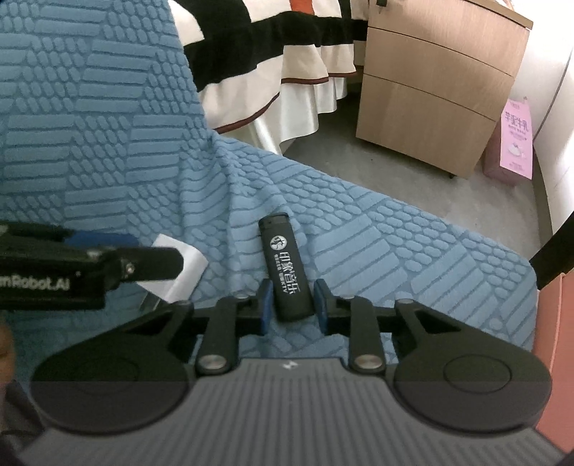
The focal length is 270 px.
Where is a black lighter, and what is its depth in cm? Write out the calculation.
Position in the image: (285, 269)
Edges: (267, 271), (302, 264)
Size in the image = √((302 − 267)² + (271 − 264)²) = 36 px
Actual size ≈ 2.4 cm
Depth = focal length × actual size ÷ size in the image = 270 × 2.4 ÷ 36 = 18.0 cm
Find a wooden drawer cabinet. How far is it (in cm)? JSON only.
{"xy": [441, 104], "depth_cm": 59.6}
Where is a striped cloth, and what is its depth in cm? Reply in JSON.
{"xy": [272, 47], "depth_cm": 36.8}
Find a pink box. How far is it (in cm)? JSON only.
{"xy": [515, 143], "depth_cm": 66.0}
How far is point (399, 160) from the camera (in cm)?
83.1
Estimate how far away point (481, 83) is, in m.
0.478
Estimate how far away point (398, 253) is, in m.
0.191
